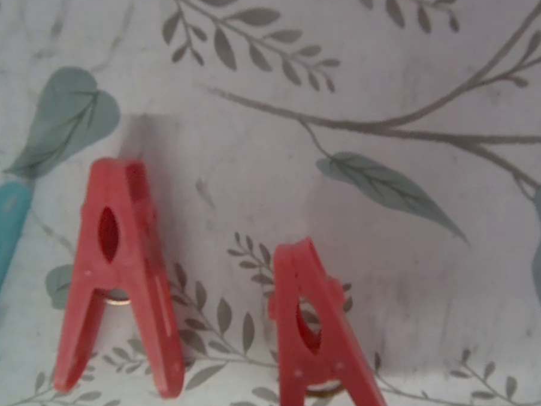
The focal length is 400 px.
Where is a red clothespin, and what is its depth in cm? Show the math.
Location: (320, 355)
Edge pixels: (279, 394), (364, 359)
Size in pixels = sqrt((364 - 279)^2 + (394 - 359)^2) = 92 px
Actual size ≈ 1.9 cm
Distance = focal length * actual size / size in pixels = 400 * 1.9 / 92 = 8.3 cm
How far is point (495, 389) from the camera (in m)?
0.109
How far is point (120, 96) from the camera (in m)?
0.098
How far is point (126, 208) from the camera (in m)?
0.090
